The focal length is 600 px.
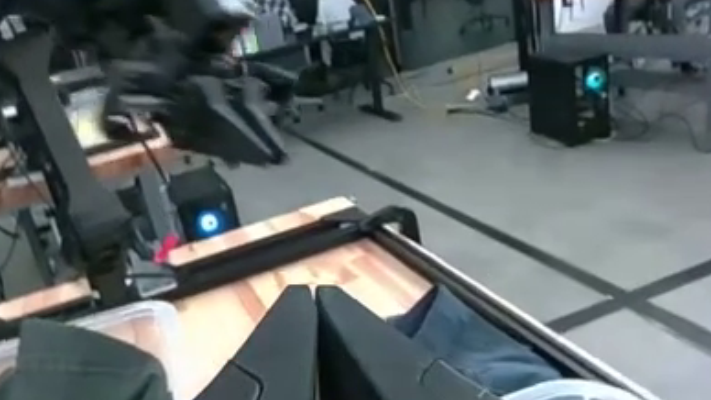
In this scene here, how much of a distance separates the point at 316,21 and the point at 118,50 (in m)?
4.49

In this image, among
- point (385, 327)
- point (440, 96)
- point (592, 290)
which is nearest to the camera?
point (385, 327)

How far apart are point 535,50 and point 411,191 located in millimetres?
1270

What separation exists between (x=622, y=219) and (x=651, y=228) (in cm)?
13.4

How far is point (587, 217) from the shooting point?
2.83 m

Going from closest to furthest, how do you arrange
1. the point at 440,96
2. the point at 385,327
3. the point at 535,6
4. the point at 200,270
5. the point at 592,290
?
the point at 385,327 → the point at 200,270 → the point at 592,290 → the point at 535,6 → the point at 440,96

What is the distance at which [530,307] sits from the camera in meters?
2.23

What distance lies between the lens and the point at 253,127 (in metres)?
0.46

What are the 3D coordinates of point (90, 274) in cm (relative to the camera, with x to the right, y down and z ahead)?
(-33.3, 9.3, 71.7)

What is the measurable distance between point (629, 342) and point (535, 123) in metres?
2.17

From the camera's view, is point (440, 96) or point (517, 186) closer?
point (517, 186)

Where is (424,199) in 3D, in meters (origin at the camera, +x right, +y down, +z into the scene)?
(0.360, -0.004, 3.349)

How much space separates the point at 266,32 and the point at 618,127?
241.6 cm

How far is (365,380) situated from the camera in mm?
75

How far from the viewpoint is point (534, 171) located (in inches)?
135.78

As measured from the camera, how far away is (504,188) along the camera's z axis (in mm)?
3295

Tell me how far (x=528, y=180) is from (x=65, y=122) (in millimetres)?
2913

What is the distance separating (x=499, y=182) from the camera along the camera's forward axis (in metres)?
3.37

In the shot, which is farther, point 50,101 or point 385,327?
point 50,101

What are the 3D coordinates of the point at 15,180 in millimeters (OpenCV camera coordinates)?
(-985, -58, 1623)

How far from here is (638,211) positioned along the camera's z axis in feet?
9.20

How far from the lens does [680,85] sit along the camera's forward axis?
372.3 cm

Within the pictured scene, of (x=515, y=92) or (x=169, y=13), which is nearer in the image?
(x=169, y=13)
